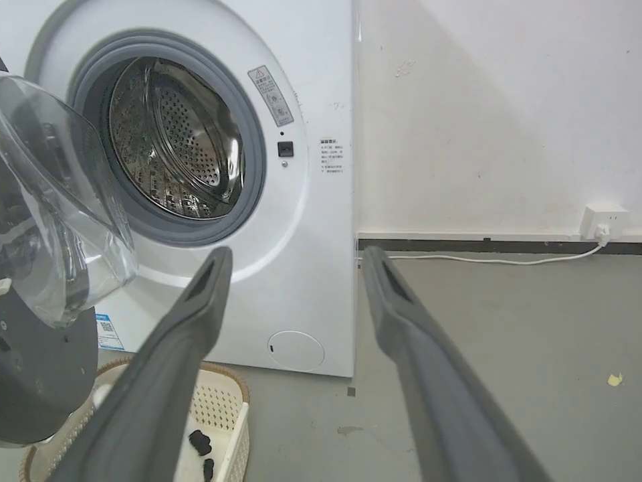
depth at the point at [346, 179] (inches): 18
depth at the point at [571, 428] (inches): 23
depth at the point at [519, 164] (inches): 37
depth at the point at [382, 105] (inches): 35
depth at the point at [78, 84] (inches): 18
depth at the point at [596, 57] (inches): 31
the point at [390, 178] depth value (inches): 39
